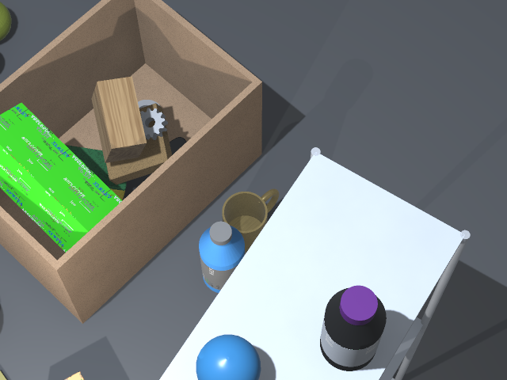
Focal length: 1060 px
What's the range from the camera to the mug at (x=249, y=213)?
5.2ft
The ball at (x=228, y=359) and the box at (x=50, y=179): which is further from the camera?
the box
Tell me which of the bottle at (x=352, y=328) and the surface at (x=503, y=159) is more distant from the lens.
the surface at (x=503, y=159)
